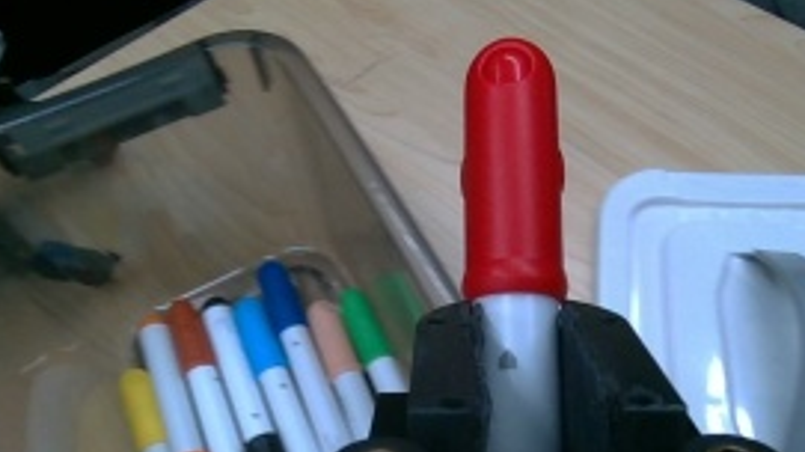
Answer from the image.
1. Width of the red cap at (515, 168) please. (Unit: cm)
1.9
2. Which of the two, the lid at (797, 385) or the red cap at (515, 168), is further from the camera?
lid
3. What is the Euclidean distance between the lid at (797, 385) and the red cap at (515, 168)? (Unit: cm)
21.7
